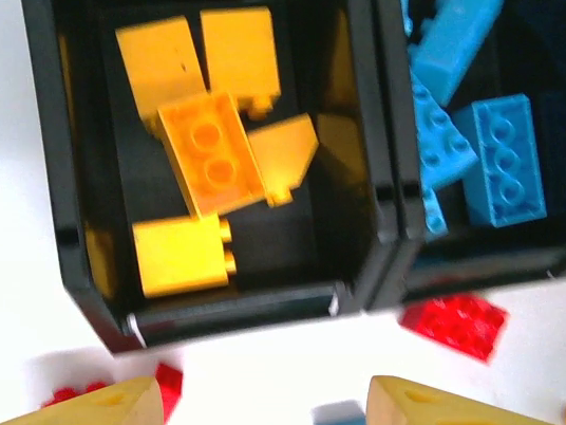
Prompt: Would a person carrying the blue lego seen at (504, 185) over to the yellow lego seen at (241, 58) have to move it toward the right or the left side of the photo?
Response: left

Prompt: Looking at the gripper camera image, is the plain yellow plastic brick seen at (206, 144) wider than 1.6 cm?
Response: yes

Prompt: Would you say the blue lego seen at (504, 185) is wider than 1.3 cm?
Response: yes

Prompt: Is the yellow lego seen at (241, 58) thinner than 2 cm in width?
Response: no

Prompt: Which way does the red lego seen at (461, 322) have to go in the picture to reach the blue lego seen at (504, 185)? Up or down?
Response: up

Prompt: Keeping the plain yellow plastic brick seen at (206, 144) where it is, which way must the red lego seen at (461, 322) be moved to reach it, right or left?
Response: left

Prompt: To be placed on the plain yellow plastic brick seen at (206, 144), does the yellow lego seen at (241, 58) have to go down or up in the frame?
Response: down

